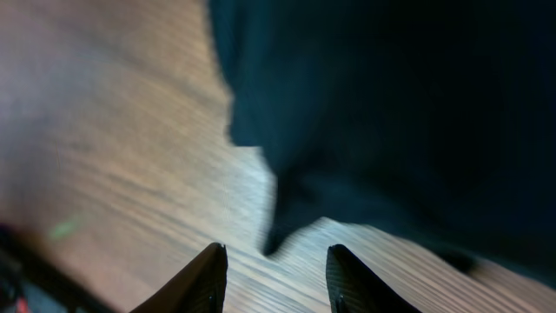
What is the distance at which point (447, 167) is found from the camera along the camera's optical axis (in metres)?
0.132

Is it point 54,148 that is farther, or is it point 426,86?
point 54,148

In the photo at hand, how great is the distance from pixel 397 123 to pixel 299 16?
6.9 centimetres

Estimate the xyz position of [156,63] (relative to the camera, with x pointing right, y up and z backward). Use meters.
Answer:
(-0.072, 0.056, -0.171)

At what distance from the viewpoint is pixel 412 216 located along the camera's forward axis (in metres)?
0.145

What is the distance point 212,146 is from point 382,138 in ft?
0.332

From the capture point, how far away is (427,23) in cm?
11.4

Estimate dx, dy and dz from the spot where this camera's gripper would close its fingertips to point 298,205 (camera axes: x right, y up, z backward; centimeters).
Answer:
(1.4, 0.4, -7.6)

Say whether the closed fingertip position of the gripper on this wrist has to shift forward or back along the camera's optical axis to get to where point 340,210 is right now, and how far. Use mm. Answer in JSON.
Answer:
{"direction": "forward", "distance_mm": 66}

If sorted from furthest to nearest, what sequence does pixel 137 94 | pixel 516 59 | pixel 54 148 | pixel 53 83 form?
pixel 54 148
pixel 53 83
pixel 137 94
pixel 516 59

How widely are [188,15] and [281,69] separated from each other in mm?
60

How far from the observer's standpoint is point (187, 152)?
0.619 feet

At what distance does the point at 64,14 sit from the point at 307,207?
201 mm

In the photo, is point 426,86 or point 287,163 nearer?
point 426,86

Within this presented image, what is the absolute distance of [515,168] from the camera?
0.121 metres

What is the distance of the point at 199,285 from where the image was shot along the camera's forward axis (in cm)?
6.7

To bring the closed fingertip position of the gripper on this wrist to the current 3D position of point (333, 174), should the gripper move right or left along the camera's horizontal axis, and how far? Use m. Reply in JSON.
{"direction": "right", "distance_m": 0.031}

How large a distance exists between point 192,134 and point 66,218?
8.00 inches

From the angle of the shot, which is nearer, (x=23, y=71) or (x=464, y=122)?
(x=464, y=122)

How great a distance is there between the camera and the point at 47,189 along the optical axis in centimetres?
27.5

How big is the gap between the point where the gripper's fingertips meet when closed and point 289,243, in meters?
0.093

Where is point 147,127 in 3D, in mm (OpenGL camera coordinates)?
(-89, 19, -194)

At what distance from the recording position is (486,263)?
0.466 ft

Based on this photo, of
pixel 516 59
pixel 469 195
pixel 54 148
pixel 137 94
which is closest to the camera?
pixel 516 59

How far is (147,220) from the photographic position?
0.764ft

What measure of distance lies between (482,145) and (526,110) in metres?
0.020

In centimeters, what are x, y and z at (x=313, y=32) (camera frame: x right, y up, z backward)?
(1.8, 5.8, -13.2)
